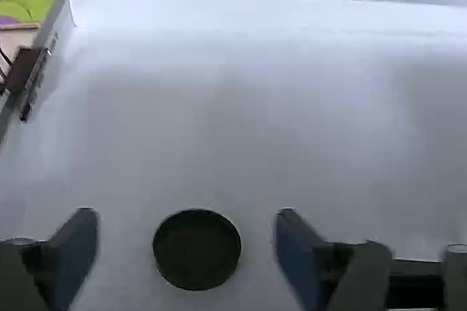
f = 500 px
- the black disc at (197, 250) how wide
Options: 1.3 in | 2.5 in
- 1.3 in
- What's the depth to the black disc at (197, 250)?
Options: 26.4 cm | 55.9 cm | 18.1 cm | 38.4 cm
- 18.1 cm
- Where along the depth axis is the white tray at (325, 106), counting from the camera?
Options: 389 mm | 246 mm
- 246 mm
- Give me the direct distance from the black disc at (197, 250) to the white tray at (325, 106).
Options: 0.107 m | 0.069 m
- 0.107 m
